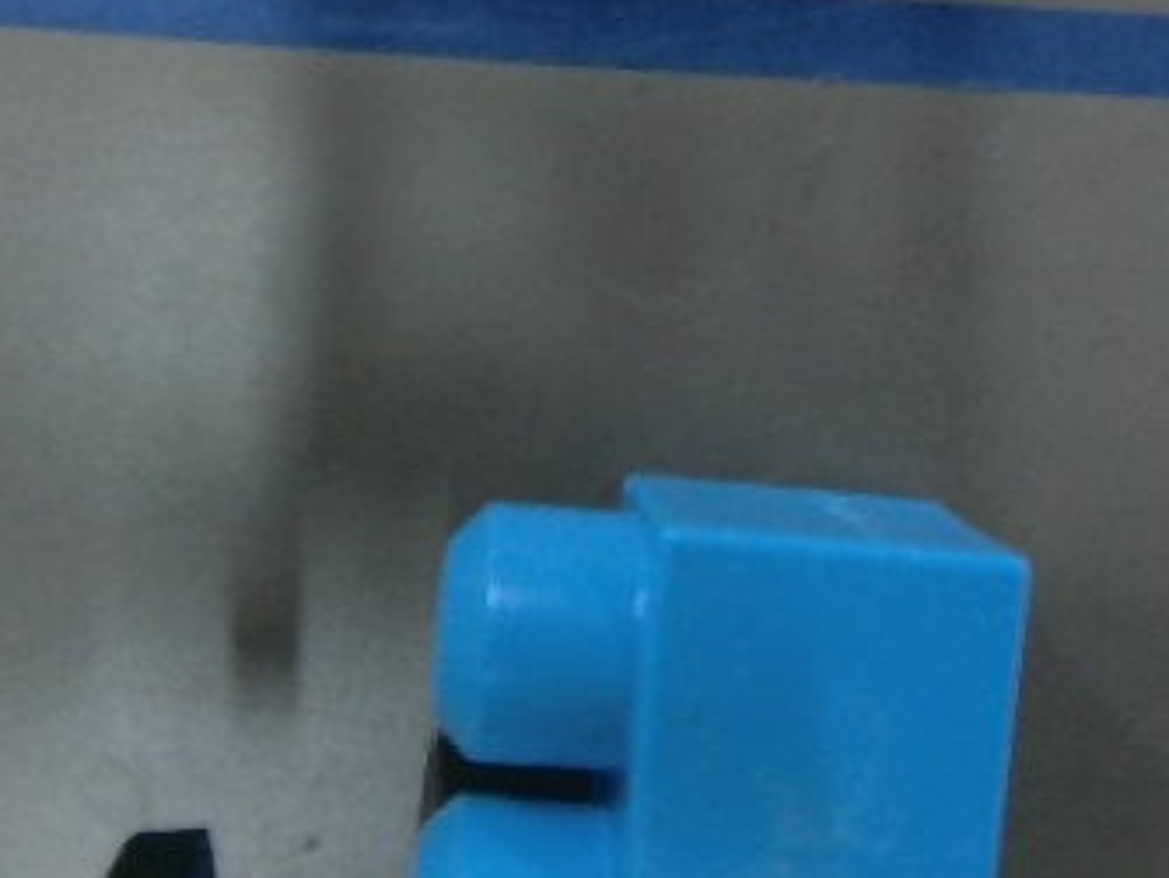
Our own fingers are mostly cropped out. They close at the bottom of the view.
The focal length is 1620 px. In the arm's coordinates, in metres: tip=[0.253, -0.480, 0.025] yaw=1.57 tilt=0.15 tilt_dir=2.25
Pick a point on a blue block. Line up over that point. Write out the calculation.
Blue block: at (778, 669)
Where the gripper would land: (723, 857)
Gap right in the image ≈ 0.006 m
Gap up in the image ≈ 0.019 m
Image right, in the arm's axes = (cos(yaw), sin(yaw)) = (cos(1.57), sin(1.57)) = (0.001, 1.000)
Image up, in the arm's axes = (-sin(yaw), cos(yaw)) = (-1.000, 0.001)
Move = gap right × image right + gap up × image up = 0.006 × (0.001, 1.000) + 0.019 × (-1.000, 0.001) = (-0.019, 0.006) m
Goal = tip + move = (0.253, -0.480) + (-0.019, 0.006) = (0.234, -0.474) m
Length of the move = √((-0.019)² + 0.006²) = 0.01992 m
Lined up already (within 0.02 m)? 0.01992 < 0.02, so yes
